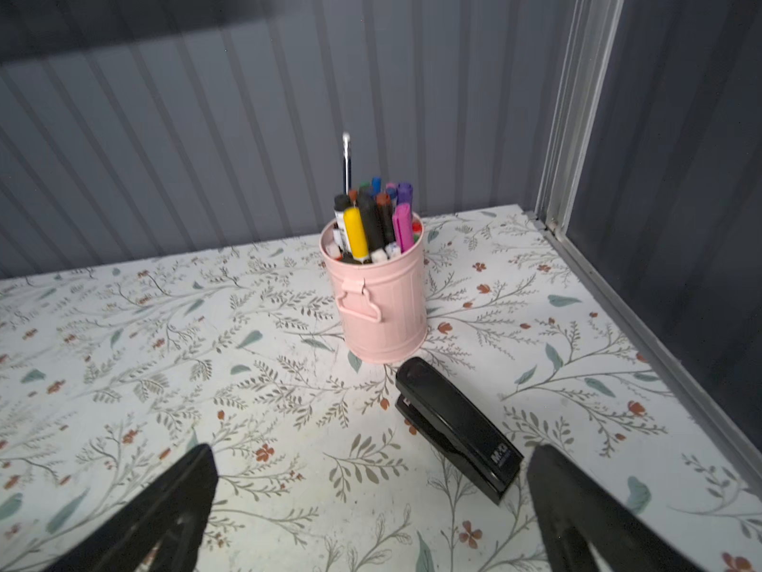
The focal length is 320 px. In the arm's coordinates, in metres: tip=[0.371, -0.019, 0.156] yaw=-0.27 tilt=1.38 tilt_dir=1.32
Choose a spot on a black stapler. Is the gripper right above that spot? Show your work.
Black stapler: at (459, 425)
Where the gripper would land: below the picture
Offset right in the picture: about 0.043 m
Offset up in the picture: about 0.072 m
Picture right, in the arm's axes = (cos(yaw), sin(yaw)) = (cos(-0.27), sin(-0.27)) = (0.964, -0.267)
Picture up, in the arm's axes = (-sin(yaw), cos(yaw)) = (0.267, 0.964)
Move = offset right * picture right + offset up * picture up = 0.043 * (0.964, -0.267) + 0.072 * (0.267, 0.964) = (0.061, 0.058) m
New position = tip + move = (0.371, -0.019) + (0.061, 0.058) = (0.432, 0.039) m
Distance to move = sqrt(0.061^2 + 0.058^2) = 0.084 m
Lined up (within 0.02 m)? 0.084 >= 0.02, so no
